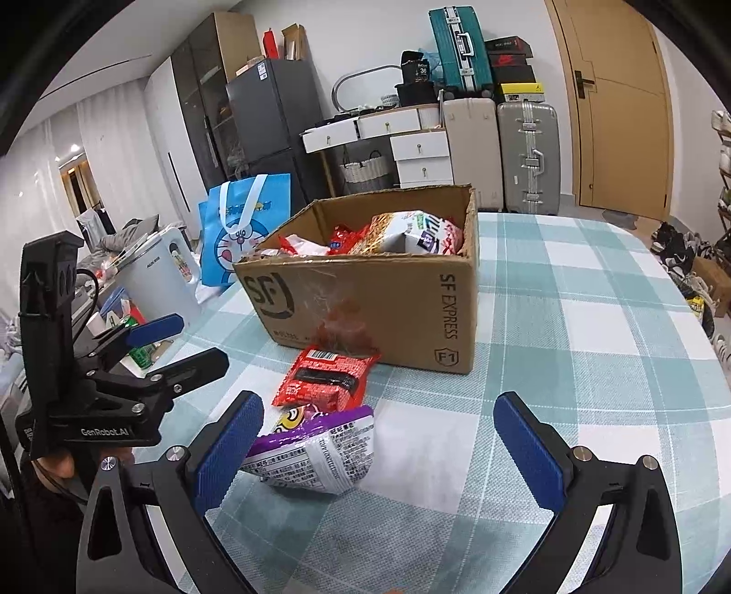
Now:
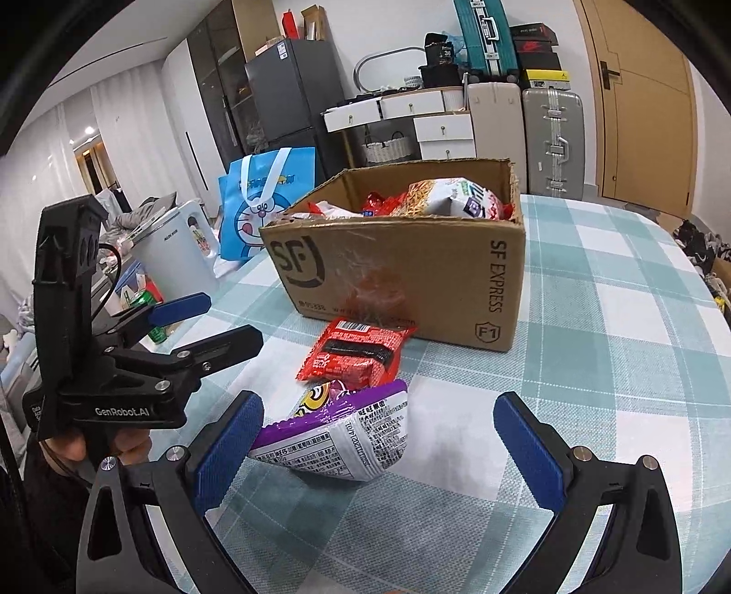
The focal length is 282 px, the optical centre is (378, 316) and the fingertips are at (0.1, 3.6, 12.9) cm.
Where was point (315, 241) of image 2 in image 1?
[283, 277]
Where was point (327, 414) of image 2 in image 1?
[303, 431]
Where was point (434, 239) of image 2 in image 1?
[387, 275]
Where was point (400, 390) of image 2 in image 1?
[366, 414]
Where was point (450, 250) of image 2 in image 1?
[403, 284]
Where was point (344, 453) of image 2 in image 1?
[317, 466]
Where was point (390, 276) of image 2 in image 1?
[352, 309]
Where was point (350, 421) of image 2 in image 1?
[322, 438]
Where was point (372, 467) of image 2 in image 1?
[342, 480]
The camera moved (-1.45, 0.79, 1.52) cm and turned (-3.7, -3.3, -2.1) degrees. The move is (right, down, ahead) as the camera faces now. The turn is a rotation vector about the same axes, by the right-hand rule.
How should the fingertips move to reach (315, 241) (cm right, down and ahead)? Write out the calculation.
Match in image 1: (283, 277)
Lens distortion: too large to triangulate
Depth by eye ≈ 19.1 cm
Right of the camera ≈ -4.5 cm
Down from the camera ≈ -5.3 cm
From the fingertips = (right, down, depth) − fingertips = (-4.5, -5.3, 19.1) − (0.1, 3.6, 12.9) = (-4.6, -8.9, 6.2) cm
Between the fingers? no
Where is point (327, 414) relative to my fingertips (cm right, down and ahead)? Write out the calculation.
Match in image 1: (303, 431)
Lens distortion: too large to triangulate
Depth by eye ≈ 12.0 cm
Right of the camera ≈ -2.3 cm
Down from the camera ≈ 4.4 cm
From the fingertips = (right, down, depth) − fingertips = (-2.3, 4.4, 12.0) − (0.1, 3.6, 12.9) = (-2.4, 0.8, -0.9) cm
Between the fingers? maybe
